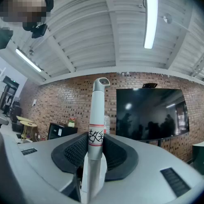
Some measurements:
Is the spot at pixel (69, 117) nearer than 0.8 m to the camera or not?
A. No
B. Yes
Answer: A. No
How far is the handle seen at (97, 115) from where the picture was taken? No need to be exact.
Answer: 0.1 m.
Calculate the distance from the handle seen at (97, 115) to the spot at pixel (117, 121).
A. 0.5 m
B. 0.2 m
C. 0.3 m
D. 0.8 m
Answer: D. 0.8 m
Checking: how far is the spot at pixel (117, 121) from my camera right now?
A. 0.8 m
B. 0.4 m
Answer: A. 0.8 m
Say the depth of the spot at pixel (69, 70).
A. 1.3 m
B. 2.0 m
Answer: B. 2.0 m
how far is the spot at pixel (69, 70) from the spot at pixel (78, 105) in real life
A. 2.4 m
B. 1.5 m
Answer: B. 1.5 m
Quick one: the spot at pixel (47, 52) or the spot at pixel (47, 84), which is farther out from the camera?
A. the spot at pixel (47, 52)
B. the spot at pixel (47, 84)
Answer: B. the spot at pixel (47, 84)
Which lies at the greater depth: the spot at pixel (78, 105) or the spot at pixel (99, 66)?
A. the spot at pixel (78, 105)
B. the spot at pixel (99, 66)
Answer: B. the spot at pixel (99, 66)
